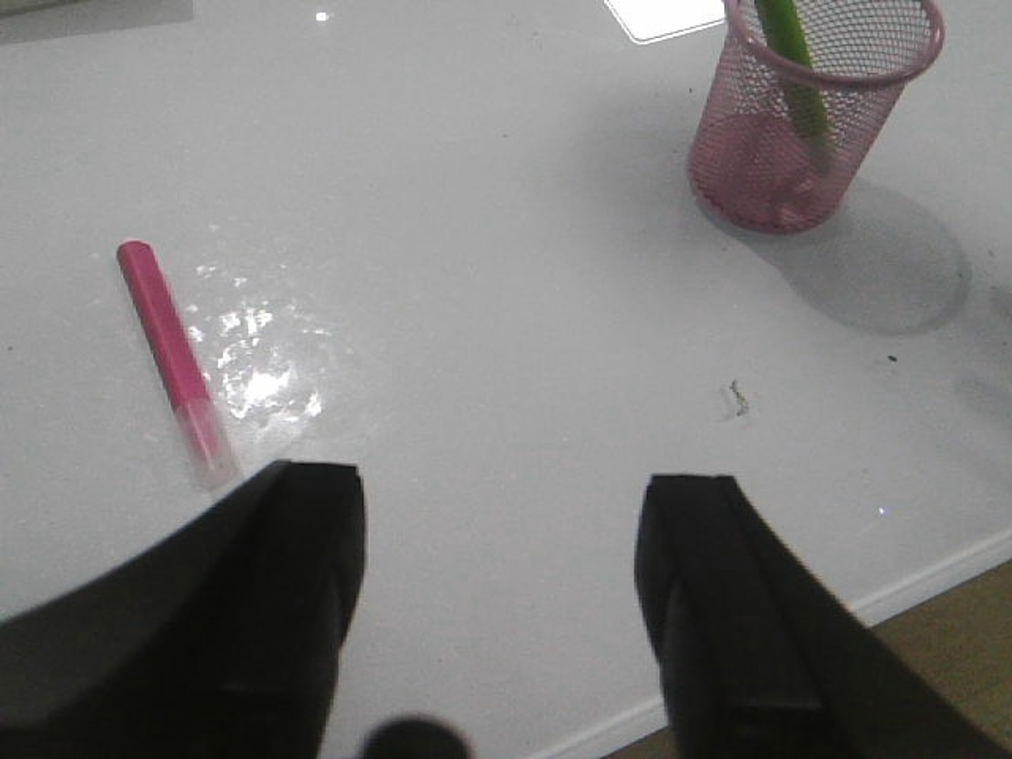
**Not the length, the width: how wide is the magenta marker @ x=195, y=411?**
1.6 centimetres

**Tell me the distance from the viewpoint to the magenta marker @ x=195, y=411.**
32.4 centimetres

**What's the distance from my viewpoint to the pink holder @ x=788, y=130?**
33.3 centimetres

